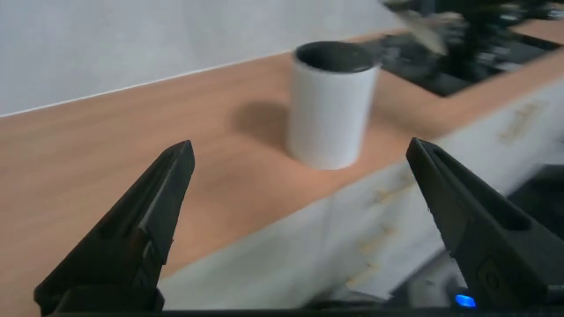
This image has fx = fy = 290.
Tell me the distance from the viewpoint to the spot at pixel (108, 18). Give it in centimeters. 67.2cm
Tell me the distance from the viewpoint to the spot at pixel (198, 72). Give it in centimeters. 86.2cm
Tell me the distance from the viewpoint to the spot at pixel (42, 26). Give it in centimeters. 61.6cm
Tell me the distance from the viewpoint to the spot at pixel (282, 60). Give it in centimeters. 94.5cm
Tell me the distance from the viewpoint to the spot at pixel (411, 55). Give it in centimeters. 102.4cm
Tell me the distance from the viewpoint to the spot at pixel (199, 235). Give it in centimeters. 44.4cm
